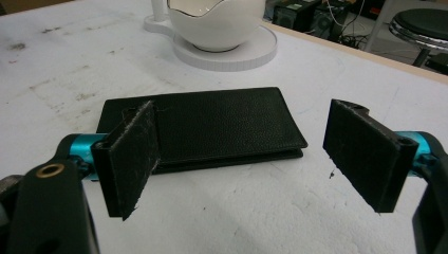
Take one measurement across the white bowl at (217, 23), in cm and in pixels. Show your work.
Real size ≈ 11.6 cm
Edge pixels: (172, 25), (258, 25)
Size in pixels = 258 − 172 = 86 px
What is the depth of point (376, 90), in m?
0.289
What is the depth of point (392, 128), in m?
0.238
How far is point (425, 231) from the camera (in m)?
0.062
